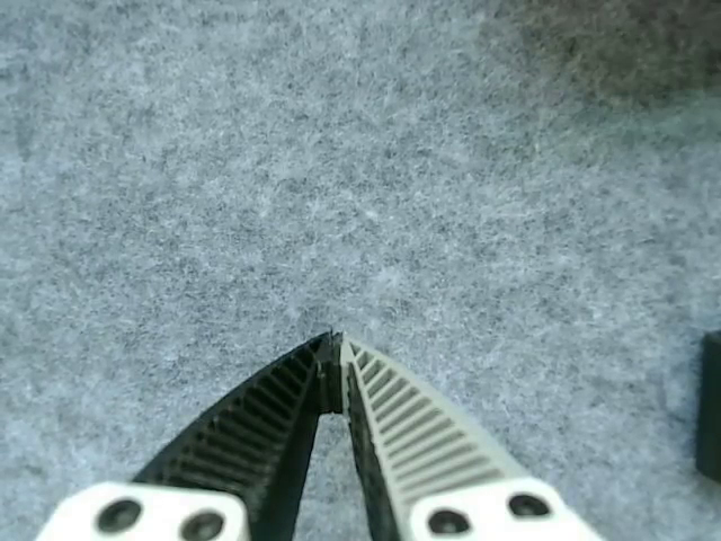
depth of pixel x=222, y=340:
5 in
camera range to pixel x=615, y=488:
5 in
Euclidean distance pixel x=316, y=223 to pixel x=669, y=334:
4 in
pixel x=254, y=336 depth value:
5 in
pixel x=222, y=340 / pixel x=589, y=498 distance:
4 in
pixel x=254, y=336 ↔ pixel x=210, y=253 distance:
1 in
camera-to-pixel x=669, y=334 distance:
5 in
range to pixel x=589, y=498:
5 in
